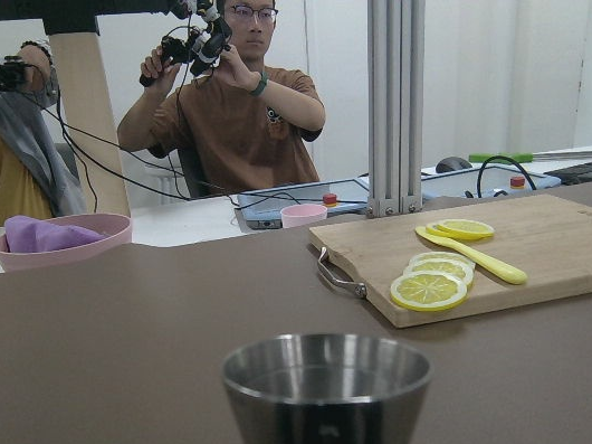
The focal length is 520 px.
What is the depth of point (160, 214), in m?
1.205
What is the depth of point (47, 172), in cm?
147.4
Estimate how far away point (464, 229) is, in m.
0.532
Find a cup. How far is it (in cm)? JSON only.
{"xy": [306, 213], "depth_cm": 85.5}
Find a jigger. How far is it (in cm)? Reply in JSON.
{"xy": [325, 405], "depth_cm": 13.7}
